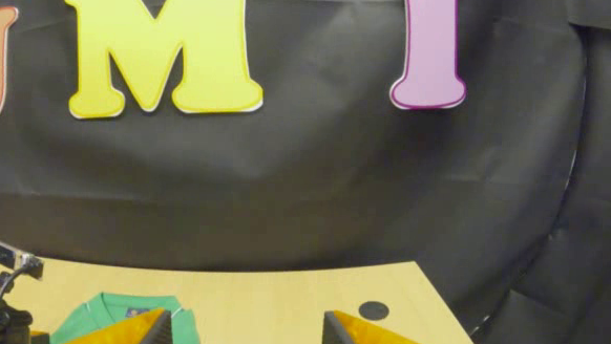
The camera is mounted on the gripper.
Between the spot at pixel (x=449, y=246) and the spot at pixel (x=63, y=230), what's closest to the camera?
The spot at pixel (x=63, y=230).
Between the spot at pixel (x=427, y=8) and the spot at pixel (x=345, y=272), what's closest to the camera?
The spot at pixel (x=427, y=8).
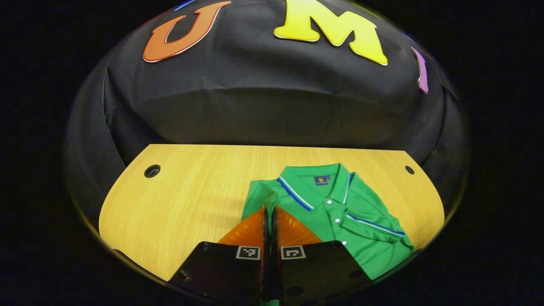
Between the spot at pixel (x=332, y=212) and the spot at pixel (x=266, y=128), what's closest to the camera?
The spot at pixel (x=332, y=212).
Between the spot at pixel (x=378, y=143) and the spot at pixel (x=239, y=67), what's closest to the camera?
The spot at pixel (x=239, y=67).
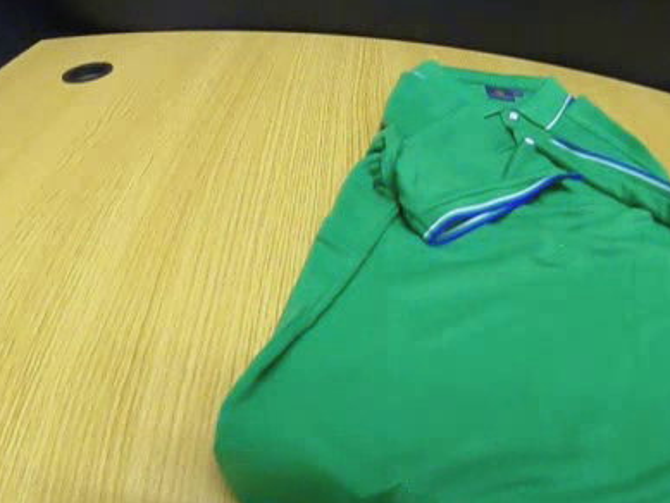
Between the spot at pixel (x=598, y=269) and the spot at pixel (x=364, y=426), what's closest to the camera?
The spot at pixel (x=364, y=426).
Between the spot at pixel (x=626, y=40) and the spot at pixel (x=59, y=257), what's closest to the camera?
The spot at pixel (x=59, y=257).
